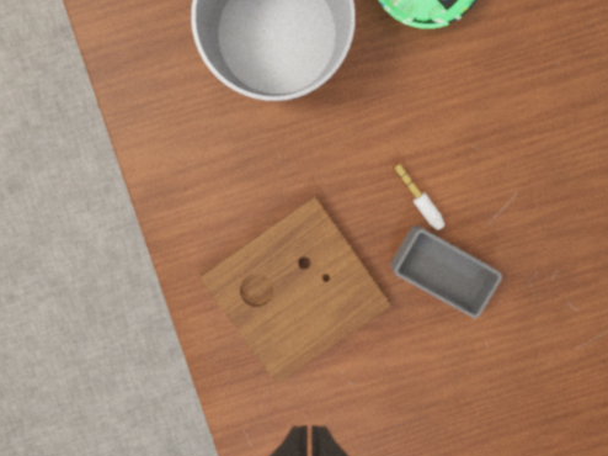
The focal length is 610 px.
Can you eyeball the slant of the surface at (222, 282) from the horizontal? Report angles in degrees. 0 degrees
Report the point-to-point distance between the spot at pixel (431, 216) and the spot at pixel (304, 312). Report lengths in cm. 11.8cm
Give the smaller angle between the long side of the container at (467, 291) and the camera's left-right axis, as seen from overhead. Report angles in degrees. 29 degrees
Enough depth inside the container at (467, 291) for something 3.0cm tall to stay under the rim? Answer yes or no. no
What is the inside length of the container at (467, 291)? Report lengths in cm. 6.7cm
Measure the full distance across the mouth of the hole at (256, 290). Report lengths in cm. 2.5cm
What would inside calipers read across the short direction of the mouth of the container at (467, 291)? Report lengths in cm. 3.4cm
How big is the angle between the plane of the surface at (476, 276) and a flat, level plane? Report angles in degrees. 0 degrees
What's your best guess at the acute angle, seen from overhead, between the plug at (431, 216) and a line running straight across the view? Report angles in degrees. 54 degrees
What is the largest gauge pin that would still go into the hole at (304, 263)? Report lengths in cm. 1.0cm
